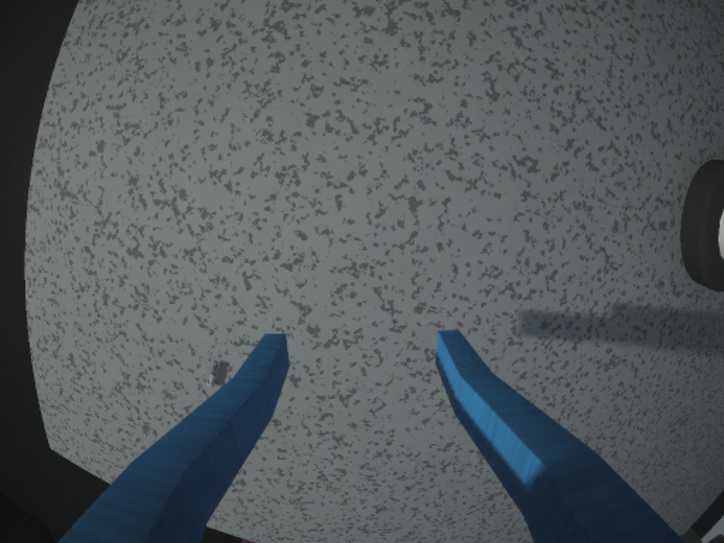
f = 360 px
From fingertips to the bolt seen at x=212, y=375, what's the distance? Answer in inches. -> around 4.3 inches
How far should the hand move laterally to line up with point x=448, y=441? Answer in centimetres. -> right: 5.4 centimetres
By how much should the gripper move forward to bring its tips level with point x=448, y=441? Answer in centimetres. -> around 5.9 centimetres
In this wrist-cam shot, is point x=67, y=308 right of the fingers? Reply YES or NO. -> NO
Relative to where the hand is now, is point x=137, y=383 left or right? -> left
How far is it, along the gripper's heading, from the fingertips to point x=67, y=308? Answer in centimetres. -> around 5.5 centimetres
